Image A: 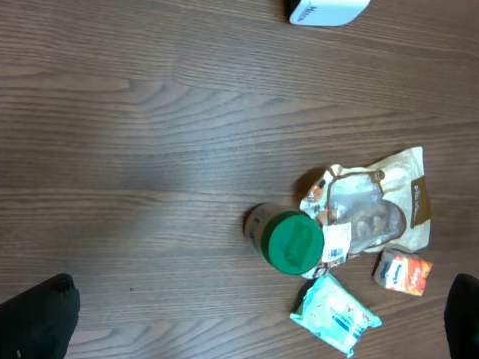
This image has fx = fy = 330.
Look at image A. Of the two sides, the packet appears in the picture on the right.
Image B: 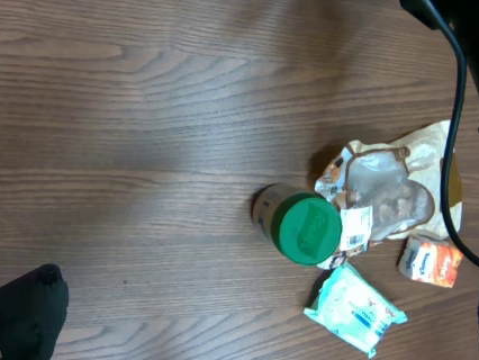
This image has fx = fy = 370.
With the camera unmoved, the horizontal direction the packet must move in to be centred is left.
